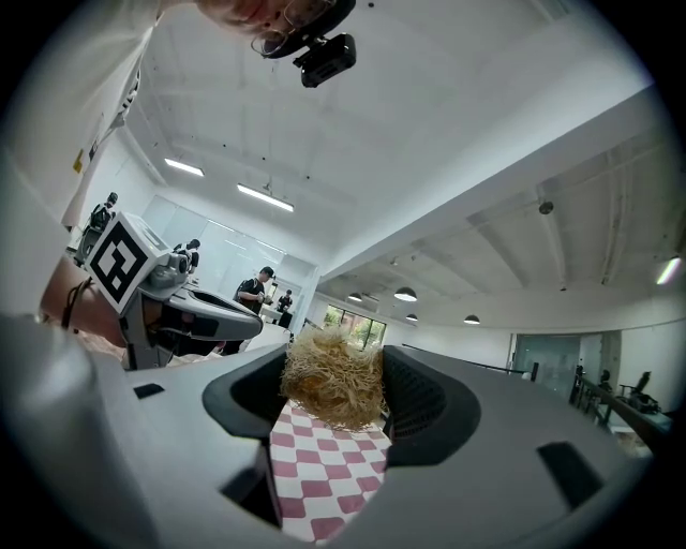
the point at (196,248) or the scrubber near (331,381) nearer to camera the scrubber near (331,381)
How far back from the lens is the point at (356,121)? 1.87m
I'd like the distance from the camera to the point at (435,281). 4.97m
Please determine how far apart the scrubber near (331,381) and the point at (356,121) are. 2.86m
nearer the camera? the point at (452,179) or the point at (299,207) the point at (452,179)
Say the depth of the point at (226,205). 3.56m
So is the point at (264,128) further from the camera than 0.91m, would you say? yes
